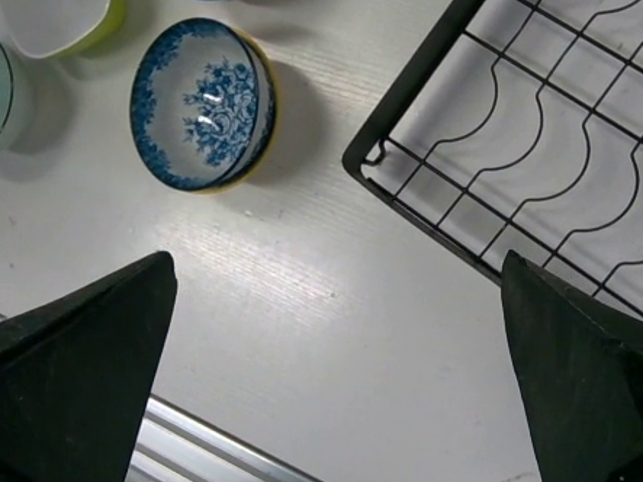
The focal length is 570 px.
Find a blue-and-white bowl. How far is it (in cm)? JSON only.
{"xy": [201, 96], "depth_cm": 44.0}
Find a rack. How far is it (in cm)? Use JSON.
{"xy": [597, 118], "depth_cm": 37.1}
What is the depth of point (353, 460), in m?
0.426
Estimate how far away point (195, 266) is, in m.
0.465
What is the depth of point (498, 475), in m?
0.399
